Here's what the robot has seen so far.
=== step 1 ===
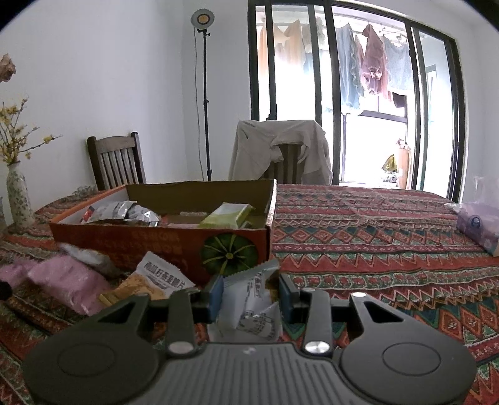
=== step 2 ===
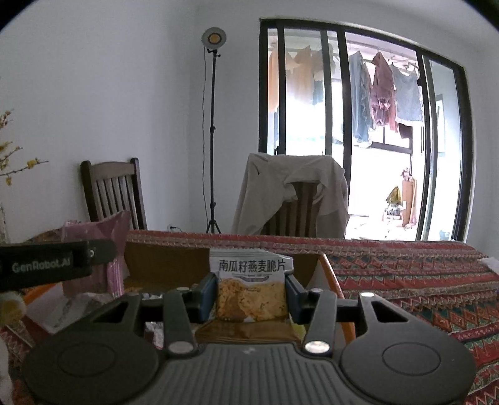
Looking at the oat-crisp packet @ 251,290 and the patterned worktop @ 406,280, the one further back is the patterned worktop.
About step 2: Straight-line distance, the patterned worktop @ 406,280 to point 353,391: 415mm.
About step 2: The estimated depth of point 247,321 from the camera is 116mm.
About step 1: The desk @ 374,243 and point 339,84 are 1953mm apart.
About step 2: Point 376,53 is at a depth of 1933mm.
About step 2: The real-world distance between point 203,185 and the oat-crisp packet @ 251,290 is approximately 1807mm.
